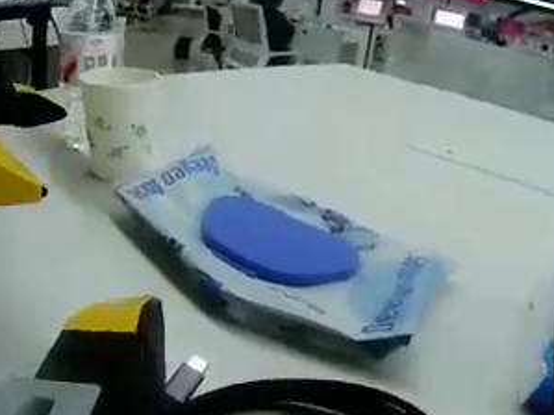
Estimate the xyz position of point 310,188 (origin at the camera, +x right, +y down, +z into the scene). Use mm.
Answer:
(31, -18, 359)

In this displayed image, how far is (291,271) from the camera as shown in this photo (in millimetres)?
220

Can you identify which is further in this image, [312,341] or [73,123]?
[73,123]

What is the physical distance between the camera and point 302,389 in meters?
0.163

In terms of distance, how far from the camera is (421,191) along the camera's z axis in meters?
0.375

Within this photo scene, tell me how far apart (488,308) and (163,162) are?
30.1cm

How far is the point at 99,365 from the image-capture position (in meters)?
0.083

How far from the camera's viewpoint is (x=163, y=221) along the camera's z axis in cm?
24.6

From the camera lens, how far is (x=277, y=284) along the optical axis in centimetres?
21.8

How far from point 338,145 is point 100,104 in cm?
28.7

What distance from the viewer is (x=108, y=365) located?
0.275ft

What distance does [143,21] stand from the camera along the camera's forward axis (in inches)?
187.91

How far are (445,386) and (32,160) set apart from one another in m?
0.371

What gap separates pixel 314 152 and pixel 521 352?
0.309 m

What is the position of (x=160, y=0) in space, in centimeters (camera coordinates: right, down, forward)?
(-171.8, -269.0, 469.7)

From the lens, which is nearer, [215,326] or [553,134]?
[215,326]

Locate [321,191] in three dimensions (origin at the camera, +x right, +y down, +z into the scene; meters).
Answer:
(0.040, -0.014, 0.353)

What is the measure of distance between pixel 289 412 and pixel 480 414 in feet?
0.293

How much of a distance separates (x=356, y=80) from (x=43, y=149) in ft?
2.471

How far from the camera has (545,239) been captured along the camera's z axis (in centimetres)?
30.1

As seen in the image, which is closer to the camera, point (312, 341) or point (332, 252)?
point (312, 341)

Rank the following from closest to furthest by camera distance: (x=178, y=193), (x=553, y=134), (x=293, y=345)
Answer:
1. (x=293, y=345)
2. (x=178, y=193)
3. (x=553, y=134)

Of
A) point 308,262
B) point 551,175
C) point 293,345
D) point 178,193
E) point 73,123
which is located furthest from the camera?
point 551,175
